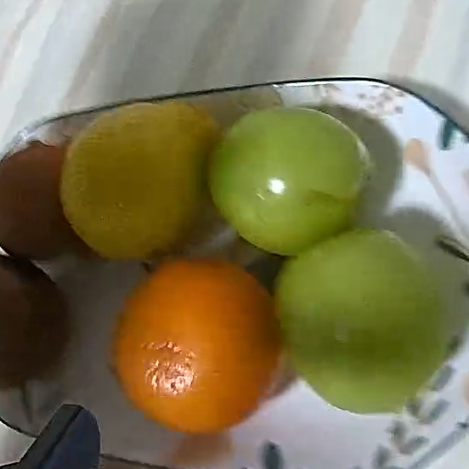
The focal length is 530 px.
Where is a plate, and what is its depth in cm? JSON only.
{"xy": [437, 190], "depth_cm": 19.5}
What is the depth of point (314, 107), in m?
0.204
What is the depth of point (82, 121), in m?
0.235
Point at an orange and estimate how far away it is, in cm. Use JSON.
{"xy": [197, 332], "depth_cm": 16.8}
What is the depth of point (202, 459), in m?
0.195
